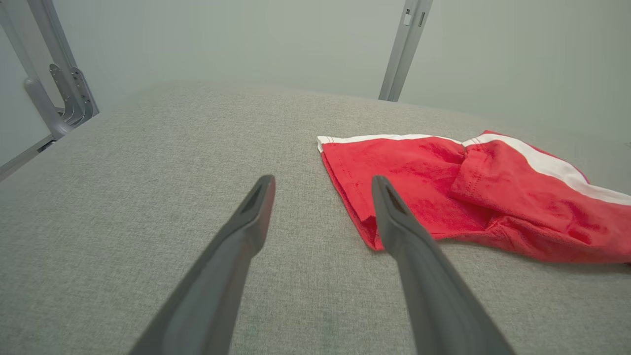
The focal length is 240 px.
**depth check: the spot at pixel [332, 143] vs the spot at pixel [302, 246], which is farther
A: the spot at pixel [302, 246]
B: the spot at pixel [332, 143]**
B: the spot at pixel [332, 143]

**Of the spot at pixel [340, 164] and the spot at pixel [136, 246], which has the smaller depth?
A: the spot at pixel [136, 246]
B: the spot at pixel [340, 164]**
A: the spot at pixel [136, 246]

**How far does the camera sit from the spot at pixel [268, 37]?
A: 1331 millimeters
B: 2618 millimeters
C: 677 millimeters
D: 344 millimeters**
C: 677 millimeters

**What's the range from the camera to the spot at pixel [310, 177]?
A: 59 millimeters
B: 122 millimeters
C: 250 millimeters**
C: 250 millimeters

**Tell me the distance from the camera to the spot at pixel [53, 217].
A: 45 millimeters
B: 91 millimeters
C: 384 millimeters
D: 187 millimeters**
D: 187 millimeters

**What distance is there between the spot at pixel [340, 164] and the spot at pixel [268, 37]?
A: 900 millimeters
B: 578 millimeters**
B: 578 millimeters

